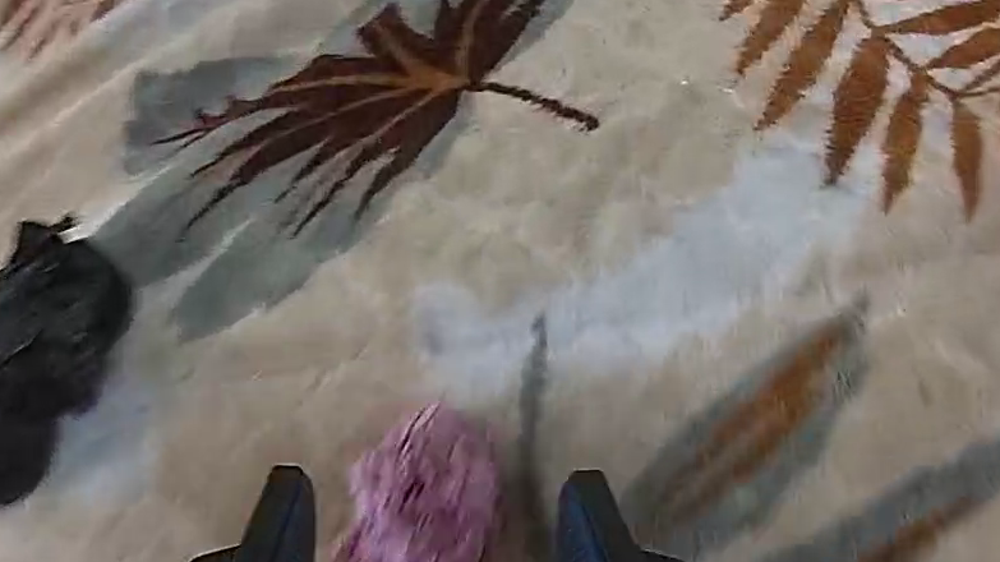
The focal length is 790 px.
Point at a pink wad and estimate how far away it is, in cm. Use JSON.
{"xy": [422, 525], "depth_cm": 13.3}
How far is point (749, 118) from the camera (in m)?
0.182
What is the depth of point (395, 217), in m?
0.195
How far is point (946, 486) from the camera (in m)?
0.124
